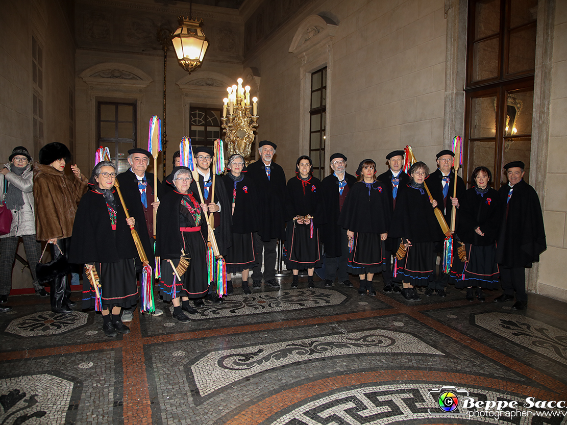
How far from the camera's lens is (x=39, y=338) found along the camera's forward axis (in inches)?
134

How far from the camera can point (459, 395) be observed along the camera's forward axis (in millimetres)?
2488

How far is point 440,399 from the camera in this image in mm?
2445

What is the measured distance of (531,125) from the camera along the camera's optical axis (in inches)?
186

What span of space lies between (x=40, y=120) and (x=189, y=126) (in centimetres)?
686

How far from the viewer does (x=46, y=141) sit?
24.9ft

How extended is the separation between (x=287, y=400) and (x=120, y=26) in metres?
14.0

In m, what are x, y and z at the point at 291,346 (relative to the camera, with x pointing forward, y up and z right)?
(3.23, -1.15, 0.07)

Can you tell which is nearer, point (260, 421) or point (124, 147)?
point (260, 421)

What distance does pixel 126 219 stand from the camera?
11.7 ft

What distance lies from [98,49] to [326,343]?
13.1m

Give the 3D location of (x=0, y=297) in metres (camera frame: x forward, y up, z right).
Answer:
(4.31, -0.94, -3.14)

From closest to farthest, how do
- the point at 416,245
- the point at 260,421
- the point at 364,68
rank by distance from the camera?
the point at 260,421 → the point at 416,245 → the point at 364,68

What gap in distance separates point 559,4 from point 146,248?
5304mm

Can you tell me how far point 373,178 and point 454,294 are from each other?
180 centimetres

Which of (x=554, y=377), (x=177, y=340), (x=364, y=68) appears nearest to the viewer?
(x=554, y=377)

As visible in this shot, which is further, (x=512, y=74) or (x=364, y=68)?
(x=364, y=68)

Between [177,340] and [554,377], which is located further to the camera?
[177,340]

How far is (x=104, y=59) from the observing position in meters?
12.7

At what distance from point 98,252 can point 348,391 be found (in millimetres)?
2385

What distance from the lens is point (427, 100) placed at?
18.6ft

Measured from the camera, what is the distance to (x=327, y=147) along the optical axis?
851cm

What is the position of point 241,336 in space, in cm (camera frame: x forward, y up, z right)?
(343, -113, -38)
